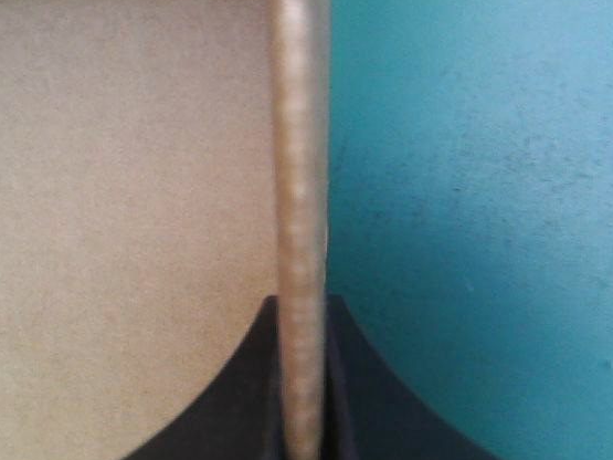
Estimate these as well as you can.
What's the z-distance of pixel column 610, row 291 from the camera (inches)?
11.3
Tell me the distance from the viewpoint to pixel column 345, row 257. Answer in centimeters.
34.6
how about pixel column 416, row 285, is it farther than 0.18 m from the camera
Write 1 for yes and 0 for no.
1
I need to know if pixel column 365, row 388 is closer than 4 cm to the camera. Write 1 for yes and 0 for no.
0
